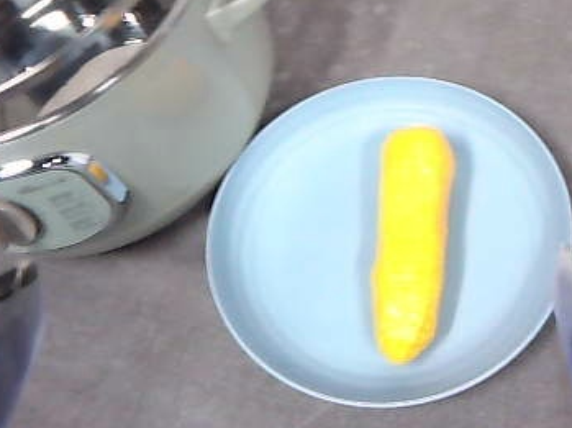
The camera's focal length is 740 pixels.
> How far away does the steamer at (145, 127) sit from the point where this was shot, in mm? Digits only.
385
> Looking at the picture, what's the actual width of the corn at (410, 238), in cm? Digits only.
3.5
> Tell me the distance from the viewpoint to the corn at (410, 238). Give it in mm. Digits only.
378
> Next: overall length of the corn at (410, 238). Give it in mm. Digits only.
130
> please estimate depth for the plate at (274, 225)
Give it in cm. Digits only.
44.2
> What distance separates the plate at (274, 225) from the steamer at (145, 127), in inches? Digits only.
4.1
